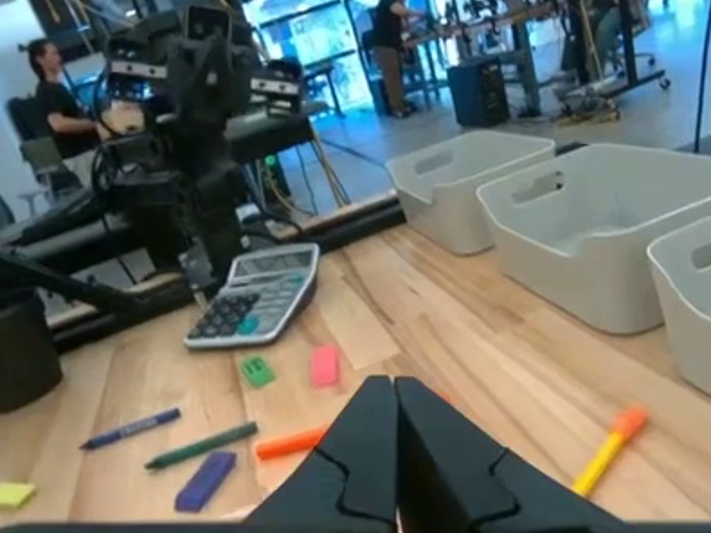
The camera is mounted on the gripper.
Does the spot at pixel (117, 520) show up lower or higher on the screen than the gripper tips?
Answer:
lower
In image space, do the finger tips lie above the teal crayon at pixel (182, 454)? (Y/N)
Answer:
Y
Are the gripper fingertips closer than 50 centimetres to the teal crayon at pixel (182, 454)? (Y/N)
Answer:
Y
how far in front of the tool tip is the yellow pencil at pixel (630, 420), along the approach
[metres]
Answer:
approximately 0.184 metres
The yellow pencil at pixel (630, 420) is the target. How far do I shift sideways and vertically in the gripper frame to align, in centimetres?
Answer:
right 14.9 centimetres, then down 12.1 centimetres
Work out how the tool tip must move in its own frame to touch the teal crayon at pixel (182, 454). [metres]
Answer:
left 0.132 metres, then down 0.204 metres, then forward 0.268 metres
